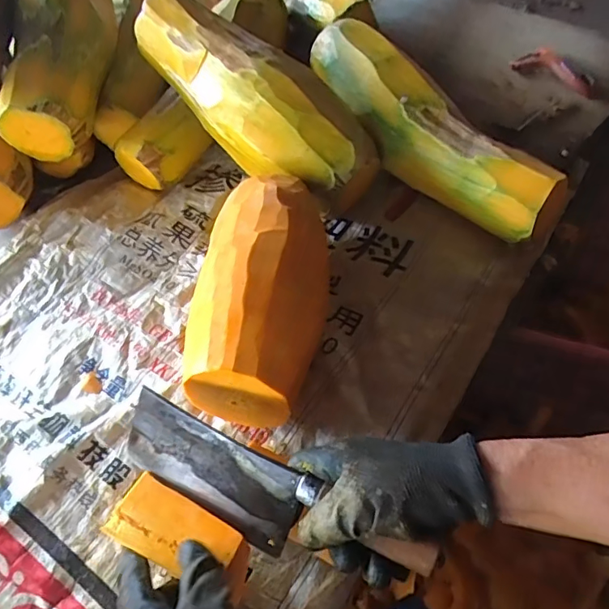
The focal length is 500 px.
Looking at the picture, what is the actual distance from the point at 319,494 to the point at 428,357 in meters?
0.206

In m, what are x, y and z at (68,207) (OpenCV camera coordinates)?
(-0.298, -0.122, 0.636)

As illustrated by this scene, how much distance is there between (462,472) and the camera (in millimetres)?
294

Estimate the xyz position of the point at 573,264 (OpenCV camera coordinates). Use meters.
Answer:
(0.480, -0.071, 0.899)

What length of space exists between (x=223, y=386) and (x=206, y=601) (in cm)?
15.2

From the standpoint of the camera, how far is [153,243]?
0.602 meters

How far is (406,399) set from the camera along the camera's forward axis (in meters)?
0.462

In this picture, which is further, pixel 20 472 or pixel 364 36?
pixel 364 36

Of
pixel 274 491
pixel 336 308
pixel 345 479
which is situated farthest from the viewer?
pixel 336 308

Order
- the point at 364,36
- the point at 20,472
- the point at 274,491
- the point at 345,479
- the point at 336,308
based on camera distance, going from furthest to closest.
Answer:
the point at 364,36 > the point at 336,308 > the point at 20,472 > the point at 274,491 > the point at 345,479

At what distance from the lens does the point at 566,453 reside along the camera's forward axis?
0.966ft

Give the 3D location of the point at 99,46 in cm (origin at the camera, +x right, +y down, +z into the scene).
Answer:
(-27.2, -34.2, 66.9)

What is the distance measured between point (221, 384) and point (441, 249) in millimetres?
299

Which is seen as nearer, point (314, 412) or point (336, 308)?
point (314, 412)

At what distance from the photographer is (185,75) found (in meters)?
0.600

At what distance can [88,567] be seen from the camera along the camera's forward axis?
1.310ft

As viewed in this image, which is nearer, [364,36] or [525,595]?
[525,595]

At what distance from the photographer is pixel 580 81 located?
81.4cm

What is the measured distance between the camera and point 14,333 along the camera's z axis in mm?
550

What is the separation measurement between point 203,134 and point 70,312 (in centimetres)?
26.9

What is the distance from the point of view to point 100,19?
2.274ft

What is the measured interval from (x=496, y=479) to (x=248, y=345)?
7.72 inches

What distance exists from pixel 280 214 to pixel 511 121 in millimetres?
581
